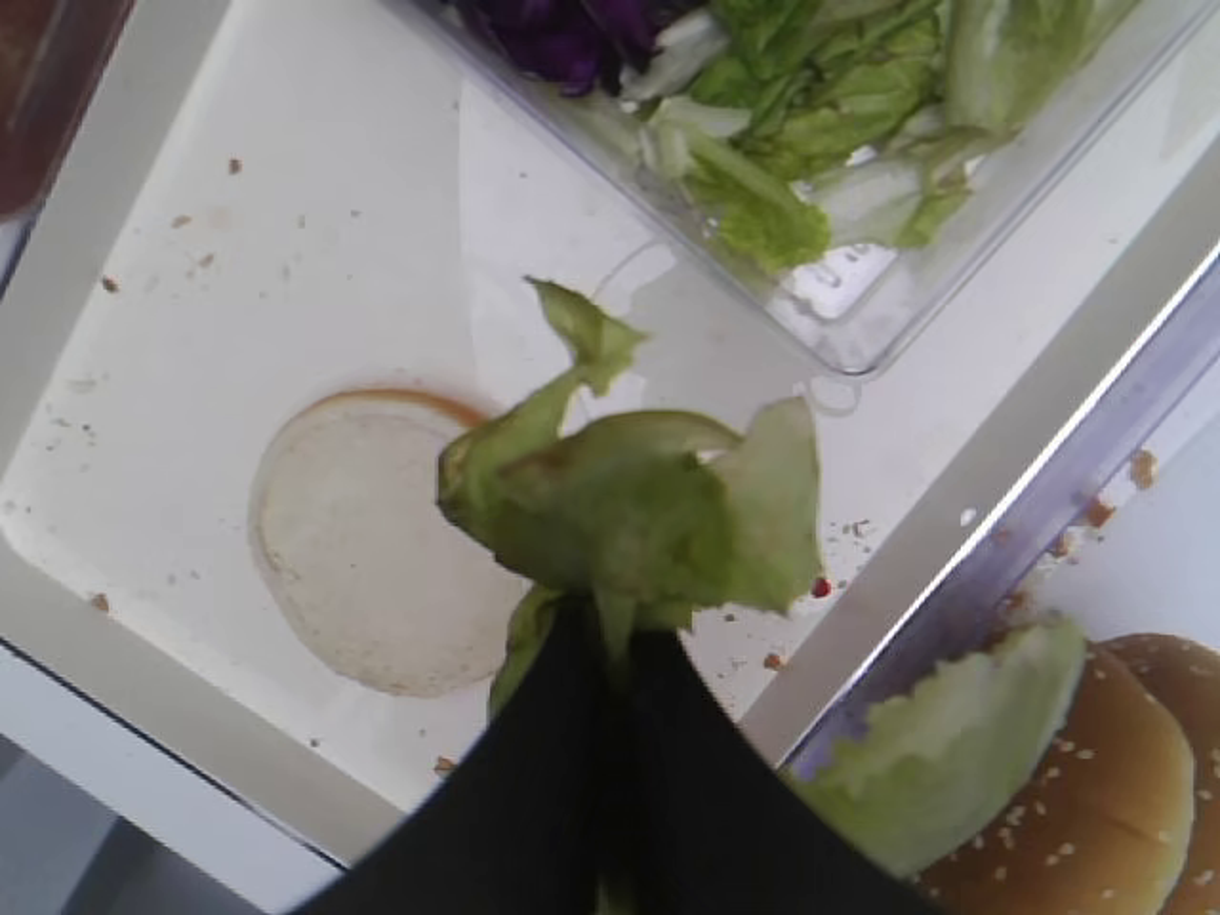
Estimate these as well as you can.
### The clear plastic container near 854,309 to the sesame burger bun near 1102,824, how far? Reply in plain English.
5.3 in or so.

